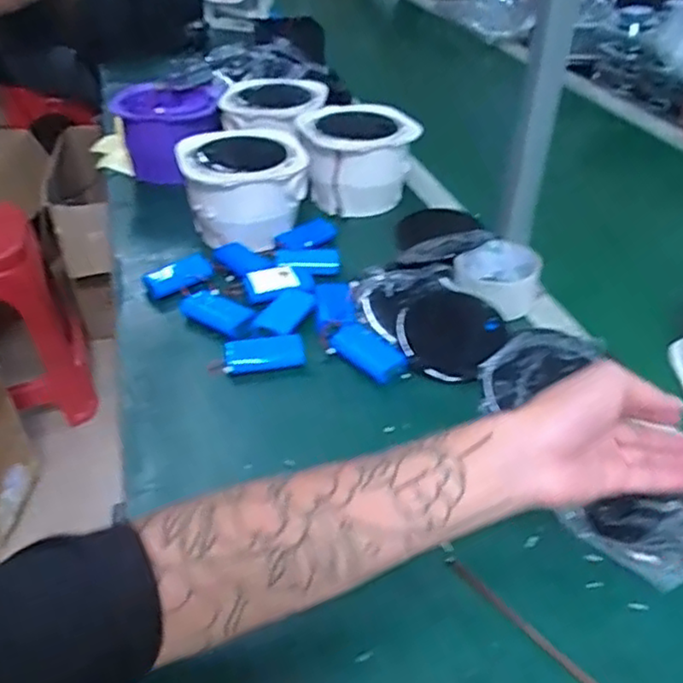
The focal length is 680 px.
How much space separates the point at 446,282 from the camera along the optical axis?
68.7 centimetres

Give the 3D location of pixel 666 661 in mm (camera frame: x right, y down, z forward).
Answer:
(194, 191, 406)

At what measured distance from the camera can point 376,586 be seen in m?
0.449

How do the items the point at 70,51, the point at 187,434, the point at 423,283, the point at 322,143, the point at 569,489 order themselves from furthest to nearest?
1. the point at 70,51
2. the point at 322,143
3. the point at 423,283
4. the point at 187,434
5. the point at 569,489

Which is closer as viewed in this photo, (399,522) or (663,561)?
(399,522)

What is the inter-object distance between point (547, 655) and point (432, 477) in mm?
143

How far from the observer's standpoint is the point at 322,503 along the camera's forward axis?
360mm

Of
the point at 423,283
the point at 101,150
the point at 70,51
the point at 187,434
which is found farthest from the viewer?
the point at 70,51

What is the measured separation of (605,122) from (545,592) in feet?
3.821

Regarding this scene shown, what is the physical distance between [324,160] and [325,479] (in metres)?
0.541

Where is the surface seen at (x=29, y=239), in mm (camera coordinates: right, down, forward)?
(-668, -218, 1454)

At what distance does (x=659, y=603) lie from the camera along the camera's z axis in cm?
43.4

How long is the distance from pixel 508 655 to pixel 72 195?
192.0cm

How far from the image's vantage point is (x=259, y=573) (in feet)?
1.135

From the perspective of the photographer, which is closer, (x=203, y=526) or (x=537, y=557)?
(x=203, y=526)

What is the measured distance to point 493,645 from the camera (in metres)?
0.415

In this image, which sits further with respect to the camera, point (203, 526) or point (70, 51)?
point (70, 51)

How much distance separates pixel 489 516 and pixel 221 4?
1.769 m

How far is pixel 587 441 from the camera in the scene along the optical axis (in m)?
0.391

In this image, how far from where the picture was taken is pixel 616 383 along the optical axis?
39.0 centimetres

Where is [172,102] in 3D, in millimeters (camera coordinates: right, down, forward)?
(-242, -342, 974)

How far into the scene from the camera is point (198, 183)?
0.734m

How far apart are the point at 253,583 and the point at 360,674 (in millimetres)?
105
